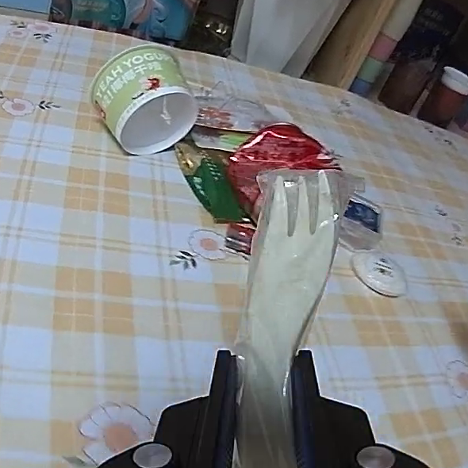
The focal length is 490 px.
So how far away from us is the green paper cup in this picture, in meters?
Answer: 0.355 meters
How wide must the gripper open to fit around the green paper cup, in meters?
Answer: 0.071 meters
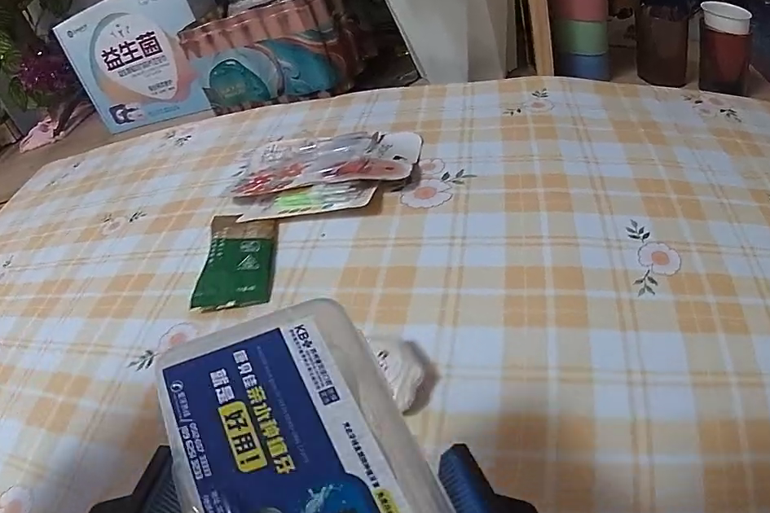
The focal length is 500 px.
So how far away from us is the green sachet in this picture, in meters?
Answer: 0.348 meters
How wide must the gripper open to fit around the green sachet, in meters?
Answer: 0.049 meters
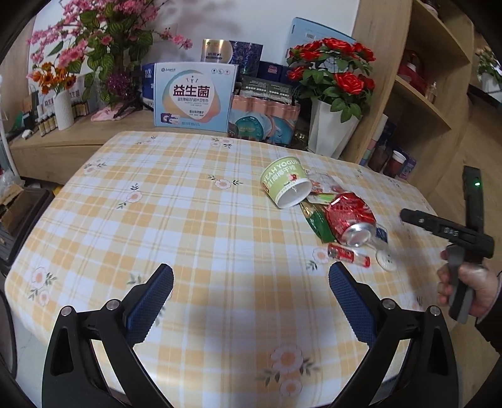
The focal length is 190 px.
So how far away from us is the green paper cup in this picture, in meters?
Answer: 0.300 meters
